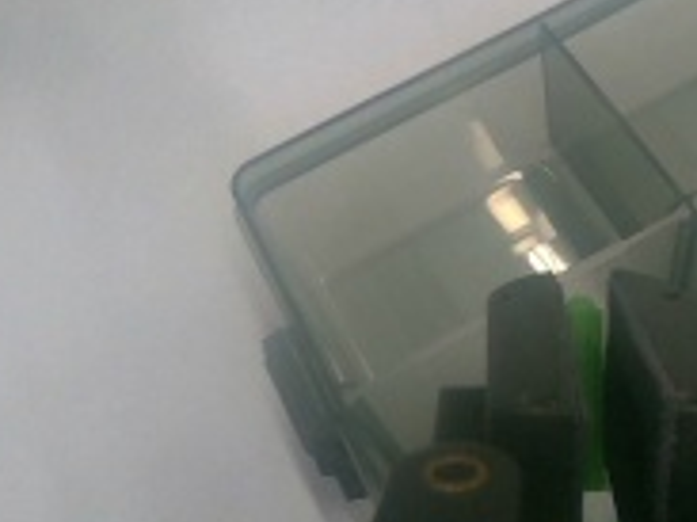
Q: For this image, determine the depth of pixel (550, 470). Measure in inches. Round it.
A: 3 in
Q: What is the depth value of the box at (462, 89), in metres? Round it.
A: 0.15 m
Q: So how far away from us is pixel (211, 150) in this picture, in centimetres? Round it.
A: 21 cm
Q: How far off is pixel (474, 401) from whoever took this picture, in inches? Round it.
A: 3 in
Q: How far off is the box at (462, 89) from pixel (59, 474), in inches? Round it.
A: 4 in
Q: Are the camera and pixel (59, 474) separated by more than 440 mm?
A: nope
